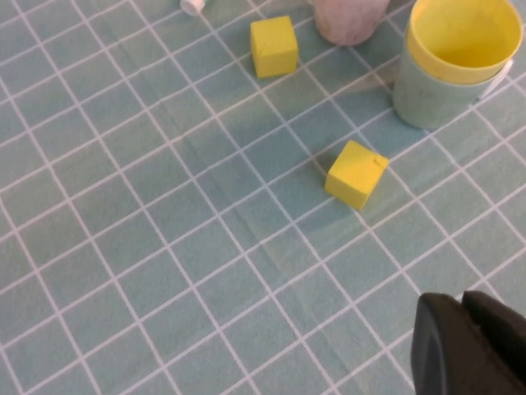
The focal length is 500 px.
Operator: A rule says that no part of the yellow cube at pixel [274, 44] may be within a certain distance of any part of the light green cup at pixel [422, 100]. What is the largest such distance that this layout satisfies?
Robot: Around 3.2 in.
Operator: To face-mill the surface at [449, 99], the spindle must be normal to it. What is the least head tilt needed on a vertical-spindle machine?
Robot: Around 84°.
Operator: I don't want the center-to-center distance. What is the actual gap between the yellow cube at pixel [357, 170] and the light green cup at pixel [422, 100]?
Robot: Around 2.0 in.
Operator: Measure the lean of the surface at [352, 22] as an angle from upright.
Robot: Around 9°.
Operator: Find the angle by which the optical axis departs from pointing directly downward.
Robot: Around 21°.
